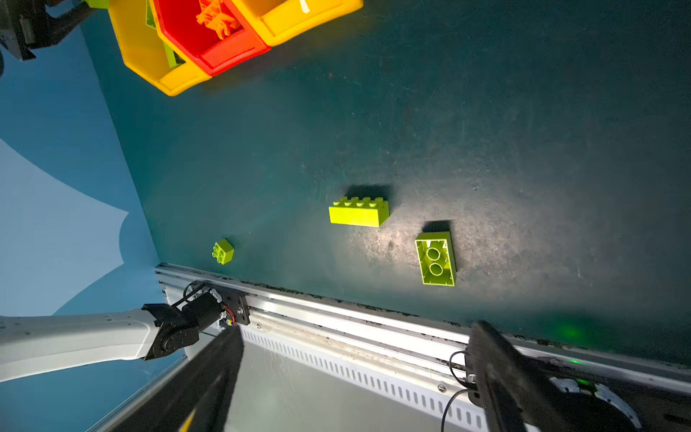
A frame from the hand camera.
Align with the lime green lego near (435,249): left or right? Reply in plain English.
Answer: The lime green lego near (435,249) lies to the gripper's right.
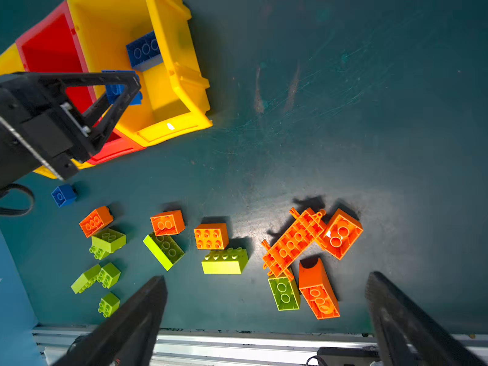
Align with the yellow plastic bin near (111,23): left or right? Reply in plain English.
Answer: The yellow plastic bin near (111,23) lies to the gripper's left.
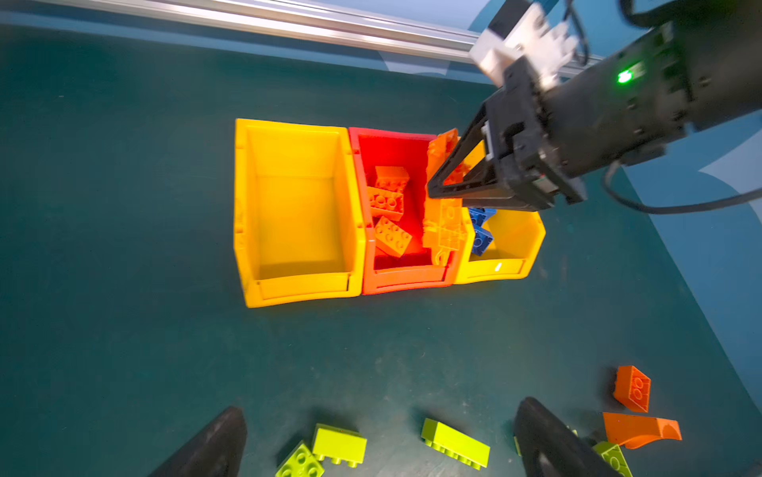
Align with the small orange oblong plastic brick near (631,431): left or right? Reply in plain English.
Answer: The small orange oblong plastic brick near (631,431) lies to the gripper's right.
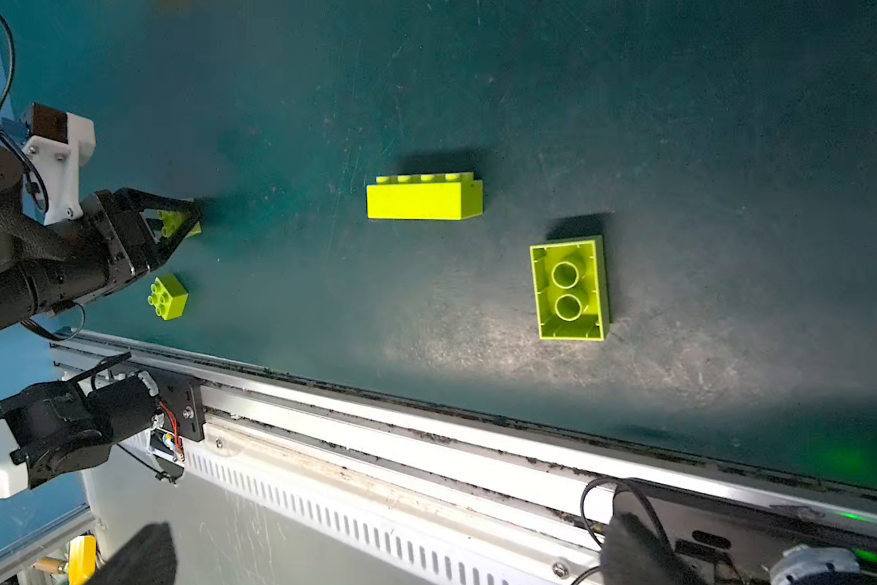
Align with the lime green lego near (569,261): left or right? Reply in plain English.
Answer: The lime green lego near (569,261) lies to the gripper's right.
